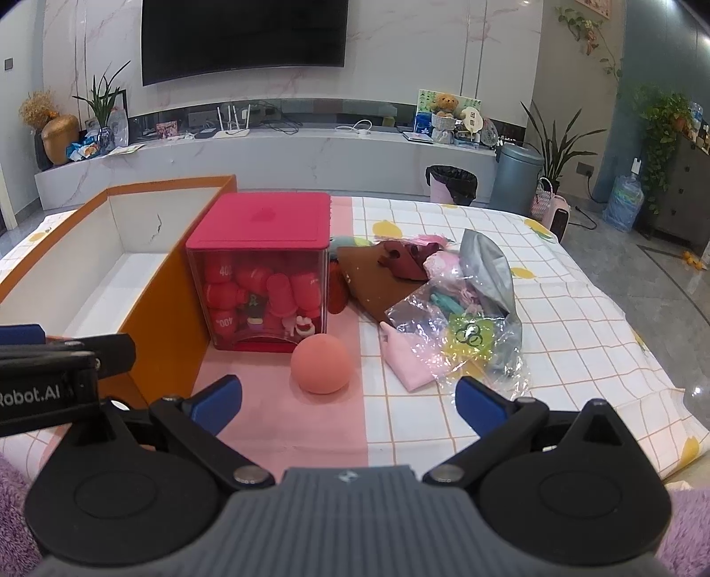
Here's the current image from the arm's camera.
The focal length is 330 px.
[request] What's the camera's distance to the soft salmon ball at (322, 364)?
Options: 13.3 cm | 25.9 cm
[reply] 25.9 cm
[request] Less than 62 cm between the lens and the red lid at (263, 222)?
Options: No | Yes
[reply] Yes
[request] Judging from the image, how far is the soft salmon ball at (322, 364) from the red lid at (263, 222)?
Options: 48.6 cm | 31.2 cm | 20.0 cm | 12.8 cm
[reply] 12.8 cm
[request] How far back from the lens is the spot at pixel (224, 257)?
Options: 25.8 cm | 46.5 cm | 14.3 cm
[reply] 25.8 cm
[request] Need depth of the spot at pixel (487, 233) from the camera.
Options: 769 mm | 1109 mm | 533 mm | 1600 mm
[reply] 533 mm
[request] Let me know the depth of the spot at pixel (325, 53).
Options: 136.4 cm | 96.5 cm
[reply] 136.4 cm
